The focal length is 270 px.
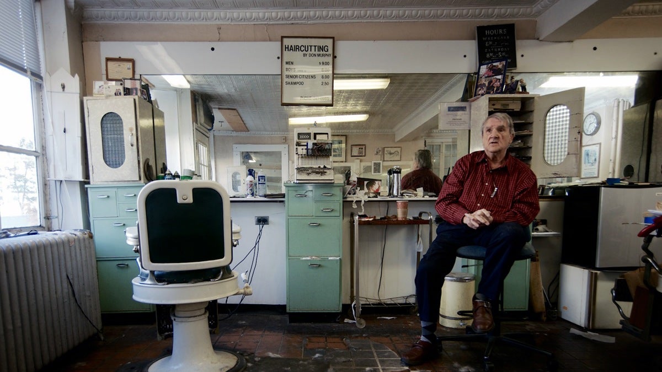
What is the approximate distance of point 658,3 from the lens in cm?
252

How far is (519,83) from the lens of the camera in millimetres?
2547

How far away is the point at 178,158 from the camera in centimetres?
275

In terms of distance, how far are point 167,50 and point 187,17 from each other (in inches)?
14.2

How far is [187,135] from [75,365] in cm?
200

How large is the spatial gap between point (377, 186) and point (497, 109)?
131 cm

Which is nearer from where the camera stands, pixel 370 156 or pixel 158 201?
pixel 158 201

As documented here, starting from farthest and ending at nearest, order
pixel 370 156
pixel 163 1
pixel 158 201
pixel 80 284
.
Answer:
pixel 370 156
pixel 163 1
pixel 80 284
pixel 158 201

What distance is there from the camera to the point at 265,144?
3289 millimetres

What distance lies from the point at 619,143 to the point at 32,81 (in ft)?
18.1

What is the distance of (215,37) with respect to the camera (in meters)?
2.57

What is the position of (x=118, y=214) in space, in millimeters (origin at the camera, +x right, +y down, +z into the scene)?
(-1792, 237, 2260)

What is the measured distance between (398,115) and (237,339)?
9.16 ft

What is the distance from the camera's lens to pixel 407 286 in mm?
2670

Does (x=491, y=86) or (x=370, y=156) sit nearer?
(x=491, y=86)

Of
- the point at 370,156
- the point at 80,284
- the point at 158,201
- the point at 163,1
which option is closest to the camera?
the point at 158,201

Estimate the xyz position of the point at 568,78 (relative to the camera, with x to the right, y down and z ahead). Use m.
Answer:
(2.41, -1.09, 2.72)

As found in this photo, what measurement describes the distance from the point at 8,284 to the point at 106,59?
2047mm

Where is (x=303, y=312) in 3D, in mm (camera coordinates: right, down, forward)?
(-242, 1099, 2334)

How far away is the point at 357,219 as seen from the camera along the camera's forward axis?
2.29 m

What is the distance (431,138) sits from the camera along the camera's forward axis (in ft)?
9.98

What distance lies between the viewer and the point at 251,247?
2.66 m

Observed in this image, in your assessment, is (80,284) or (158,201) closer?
(158,201)
